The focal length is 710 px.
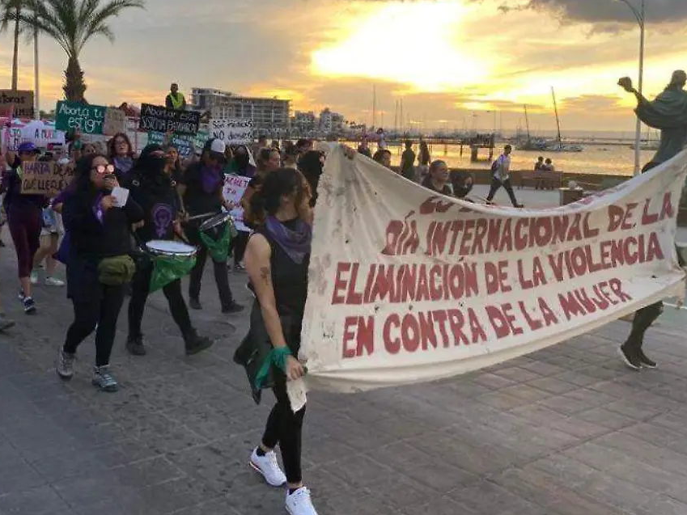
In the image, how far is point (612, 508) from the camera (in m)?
3.89

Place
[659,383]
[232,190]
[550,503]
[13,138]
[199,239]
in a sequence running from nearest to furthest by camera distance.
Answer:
[550,503]
[659,383]
[199,239]
[232,190]
[13,138]

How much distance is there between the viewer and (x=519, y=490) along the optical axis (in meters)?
4.05

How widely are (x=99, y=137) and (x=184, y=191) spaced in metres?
8.18

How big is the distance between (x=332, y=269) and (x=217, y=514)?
143 cm

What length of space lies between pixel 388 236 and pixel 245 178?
241 inches

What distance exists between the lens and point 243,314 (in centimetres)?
801

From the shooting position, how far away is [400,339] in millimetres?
3716

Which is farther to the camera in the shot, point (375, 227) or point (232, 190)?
point (232, 190)

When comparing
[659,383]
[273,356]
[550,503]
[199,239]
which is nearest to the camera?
[273,356]

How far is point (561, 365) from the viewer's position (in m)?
6.53

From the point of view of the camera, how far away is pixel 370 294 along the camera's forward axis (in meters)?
3.61

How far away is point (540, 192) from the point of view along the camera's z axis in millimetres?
27628

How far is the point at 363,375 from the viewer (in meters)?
3.49

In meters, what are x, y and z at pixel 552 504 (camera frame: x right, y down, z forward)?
(1.14, 1.35, 3.90)

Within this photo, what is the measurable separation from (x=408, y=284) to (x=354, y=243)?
1.50 ft

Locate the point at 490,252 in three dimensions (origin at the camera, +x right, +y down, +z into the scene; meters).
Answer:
(0.91, -0.03, 4.39)

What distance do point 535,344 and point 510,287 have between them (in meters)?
0.38

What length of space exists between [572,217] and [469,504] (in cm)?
220

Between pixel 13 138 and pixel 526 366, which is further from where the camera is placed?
pixel 13 138

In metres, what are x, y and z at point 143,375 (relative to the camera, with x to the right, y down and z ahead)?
(-1.64, 0.97, 5.81)

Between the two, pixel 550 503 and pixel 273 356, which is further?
pixel 550 503

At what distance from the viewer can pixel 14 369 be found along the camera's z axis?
5.79 m
